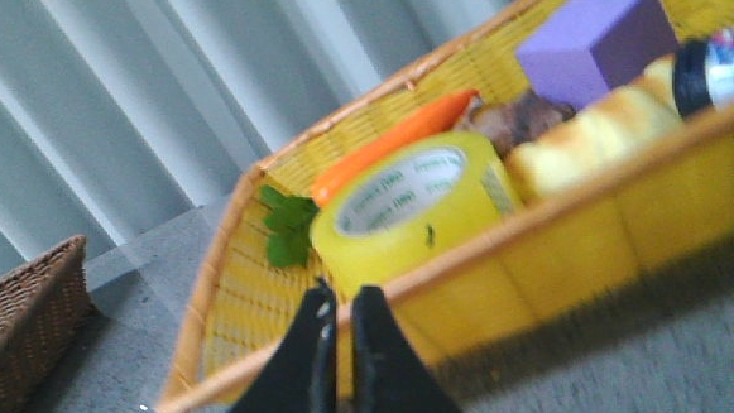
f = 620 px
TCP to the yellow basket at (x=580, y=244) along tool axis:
10.4 centimetres
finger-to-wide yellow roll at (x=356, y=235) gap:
19.8 centimetres
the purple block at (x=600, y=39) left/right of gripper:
Right
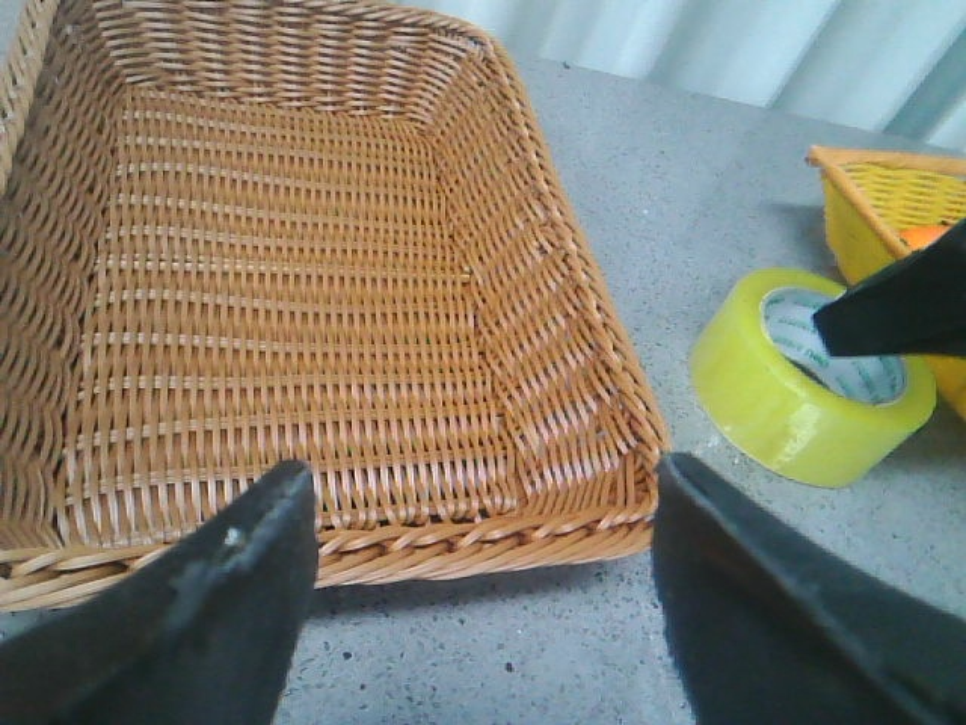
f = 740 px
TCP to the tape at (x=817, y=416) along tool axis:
21.4 centimetres
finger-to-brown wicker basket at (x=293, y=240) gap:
26.6 centimetres
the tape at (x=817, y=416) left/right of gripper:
Right
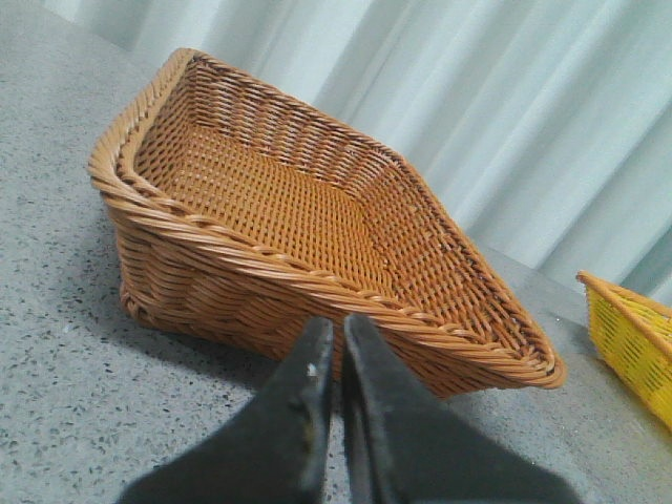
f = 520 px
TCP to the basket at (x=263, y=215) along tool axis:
24.4 centimetres
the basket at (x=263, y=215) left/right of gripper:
Left
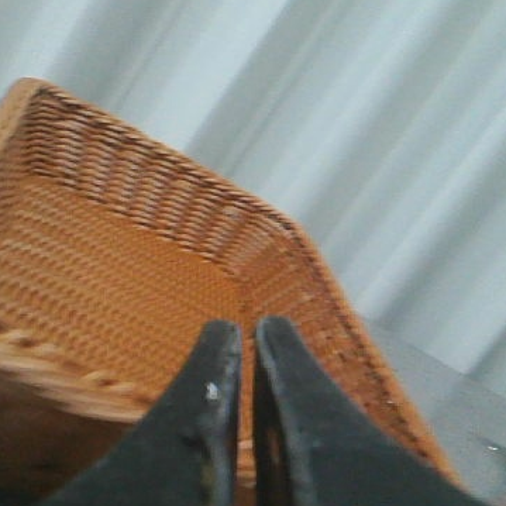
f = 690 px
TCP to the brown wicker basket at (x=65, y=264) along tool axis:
24.6 centimetres
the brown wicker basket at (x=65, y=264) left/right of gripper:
Left
